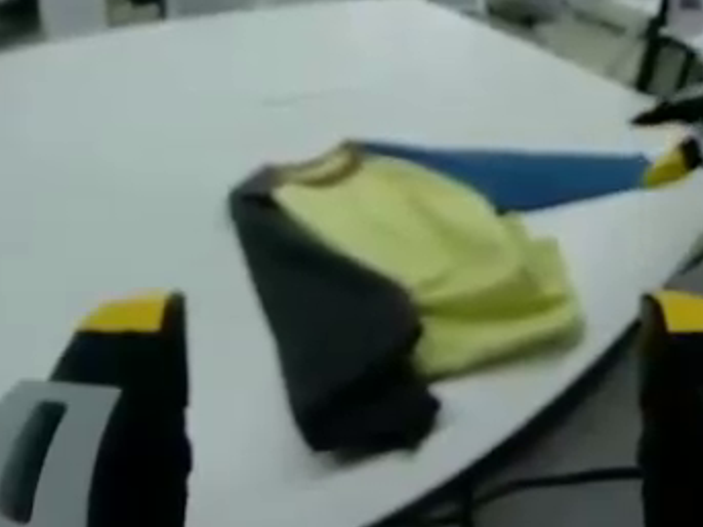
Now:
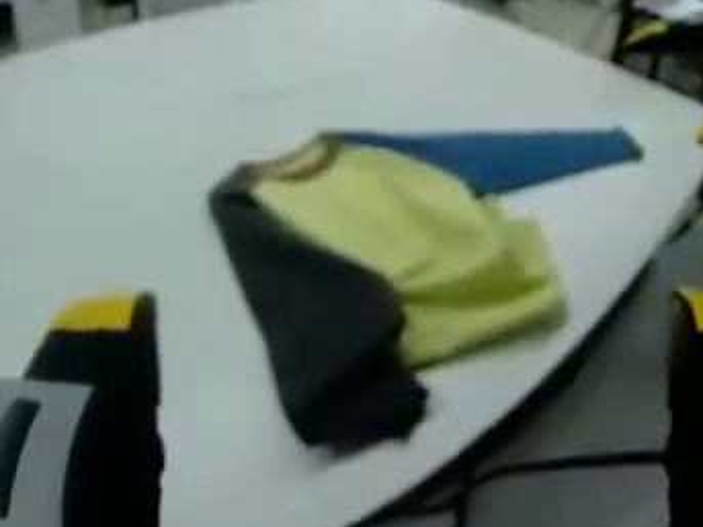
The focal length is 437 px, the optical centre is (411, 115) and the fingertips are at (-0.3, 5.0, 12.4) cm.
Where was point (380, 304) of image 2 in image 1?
[396, 314]
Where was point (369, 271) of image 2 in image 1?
[387, 280]
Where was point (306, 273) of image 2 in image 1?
[324, 279]
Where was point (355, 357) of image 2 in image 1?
[369, 365]
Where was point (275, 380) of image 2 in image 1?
[286, 384]
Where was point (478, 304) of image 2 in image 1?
[495, 319]
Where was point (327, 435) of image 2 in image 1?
[336, 441]
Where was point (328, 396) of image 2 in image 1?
[340, 402]
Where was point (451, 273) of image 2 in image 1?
[469, 287]
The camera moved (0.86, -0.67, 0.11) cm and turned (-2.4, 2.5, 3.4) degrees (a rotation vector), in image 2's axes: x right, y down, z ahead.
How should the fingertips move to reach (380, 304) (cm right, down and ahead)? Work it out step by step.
Same point in image 1: (396, 314)
Lens distortion: too large to triangulate
Depth by eye ≈ 31.4 cm
Right of the camera ≈ -2.4 cm
Down from the camera ≈ 14.6 cm
From the fingertips = (right, down, depth) − fingertips = (-2.4, 14.6, 31.4) − (-0.3, 5.0, 12.4) = (-2.1, 9.6, 19.0) cm
Between the fingers? no
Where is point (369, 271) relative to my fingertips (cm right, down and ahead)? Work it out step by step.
Same point in image 1: (387, 280)
Lens distortion: small
Corrected for the turn = (387, 280) rotated by (2.4, -2.5, -3.4) degrees = (378, 262)
Parallax in x = 378 − 369 = 9 px, too small to triangulate
Depth by eye ≈ 35.6 cm
Right of the camera ≈ -3.5 cm
Down from the camera ≈ 13.4 cm
From the fingertips = (right, down, depth) − fingertips = (-3.5, 13.4, 35.6) − (-0.3, 5.0, 12.4) = (-3.2, 8.4, 23.2) cm
Between the fingers? no
